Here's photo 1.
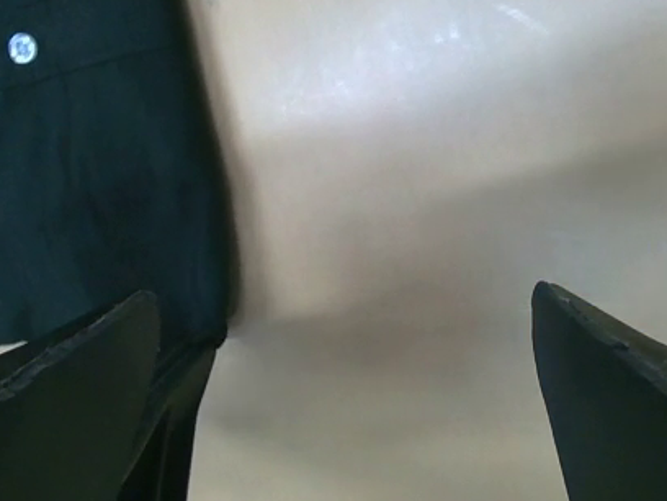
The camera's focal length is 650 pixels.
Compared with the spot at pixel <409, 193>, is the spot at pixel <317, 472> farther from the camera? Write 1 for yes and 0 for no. 1
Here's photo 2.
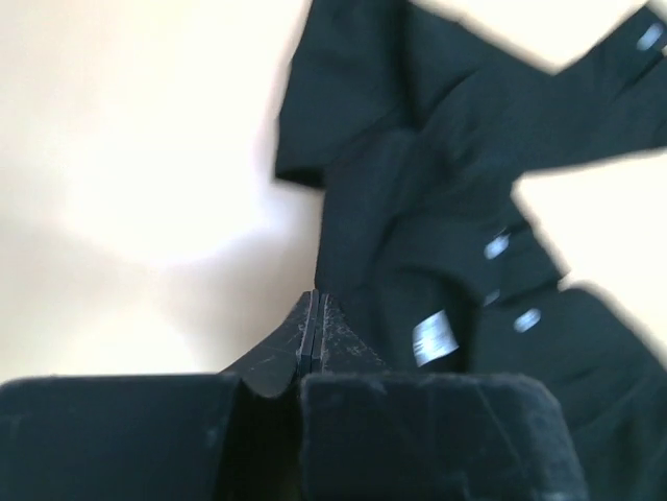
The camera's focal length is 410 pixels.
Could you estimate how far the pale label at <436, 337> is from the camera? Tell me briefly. Close to 28.9 cm.
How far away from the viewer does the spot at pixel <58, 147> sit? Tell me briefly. Estimated at 29.1 cm.
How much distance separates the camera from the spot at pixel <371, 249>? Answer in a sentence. The depth is 28.0 cm.
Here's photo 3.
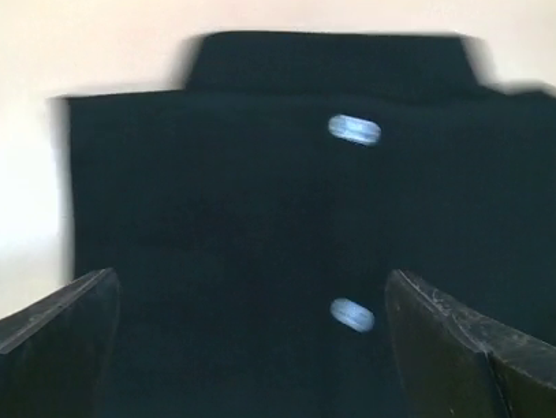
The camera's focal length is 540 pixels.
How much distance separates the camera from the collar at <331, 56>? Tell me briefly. Somewhere near 30.2 cm.
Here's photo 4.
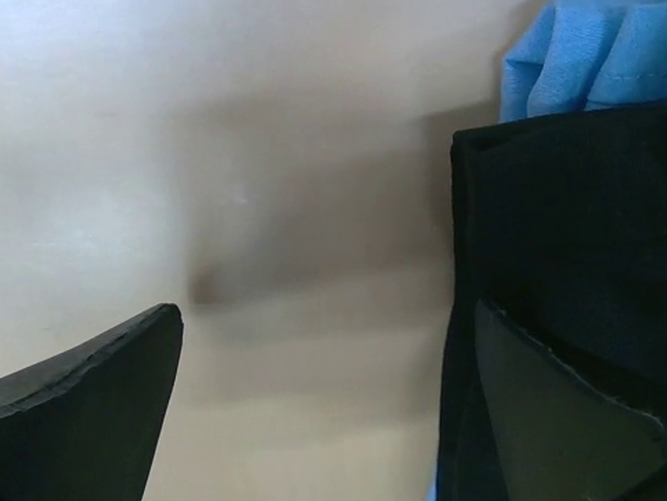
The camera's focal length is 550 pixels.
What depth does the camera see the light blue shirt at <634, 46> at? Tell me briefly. Roughly 11.2 cm.
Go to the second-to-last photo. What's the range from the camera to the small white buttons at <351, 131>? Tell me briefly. Estimated at 29.3 cm.
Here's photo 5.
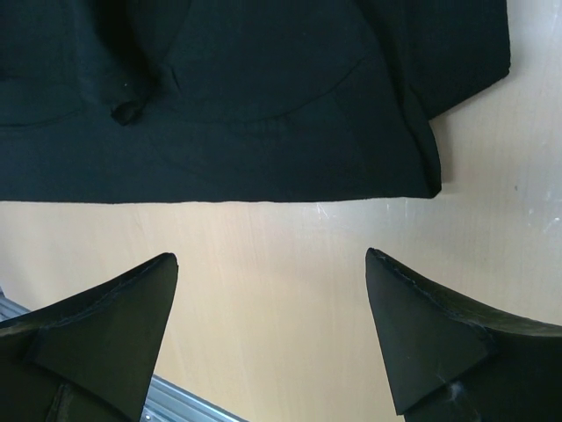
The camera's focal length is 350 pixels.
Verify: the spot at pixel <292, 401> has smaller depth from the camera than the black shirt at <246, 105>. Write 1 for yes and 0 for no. 0
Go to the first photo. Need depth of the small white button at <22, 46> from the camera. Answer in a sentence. The small white button at <22, 46> sits about 26.7 cm away.
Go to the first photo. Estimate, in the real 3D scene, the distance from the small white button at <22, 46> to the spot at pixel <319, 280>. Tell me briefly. approx 15.6 cm
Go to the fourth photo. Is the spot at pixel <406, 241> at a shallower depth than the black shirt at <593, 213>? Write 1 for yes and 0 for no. 0
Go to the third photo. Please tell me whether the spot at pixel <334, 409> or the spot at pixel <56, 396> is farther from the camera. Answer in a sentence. The spot at pixel <334, 409> sits farther back.
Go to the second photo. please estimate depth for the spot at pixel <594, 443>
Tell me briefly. Approximately 32.2 cm.
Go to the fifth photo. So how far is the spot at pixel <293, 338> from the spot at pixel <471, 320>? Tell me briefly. Somewhere around 22.3 cm.
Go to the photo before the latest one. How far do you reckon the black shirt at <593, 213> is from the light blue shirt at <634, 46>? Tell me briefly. 3.7 cm
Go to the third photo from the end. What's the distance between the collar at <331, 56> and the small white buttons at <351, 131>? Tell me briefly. About 4.5 cm.
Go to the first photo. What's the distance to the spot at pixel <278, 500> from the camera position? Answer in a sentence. It's 31.4 cm away.
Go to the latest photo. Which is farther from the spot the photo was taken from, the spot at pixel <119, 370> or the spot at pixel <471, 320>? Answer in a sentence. It would be the spot at pixel <119, 370>.
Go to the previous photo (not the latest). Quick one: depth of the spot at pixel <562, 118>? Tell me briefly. Close to 12.2 cm.
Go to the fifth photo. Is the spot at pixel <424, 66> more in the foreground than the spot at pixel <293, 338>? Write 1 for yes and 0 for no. 1
